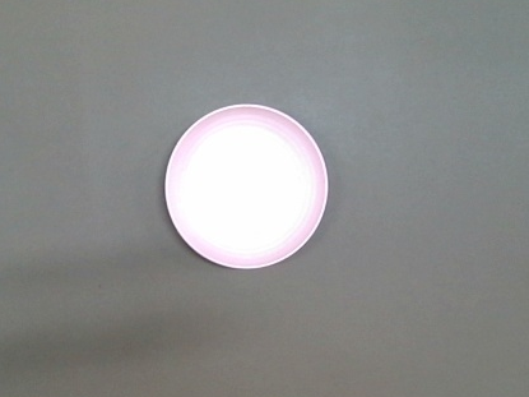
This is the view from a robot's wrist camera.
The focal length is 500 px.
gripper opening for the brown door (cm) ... no brown door in view
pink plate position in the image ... (x=246, y=188)
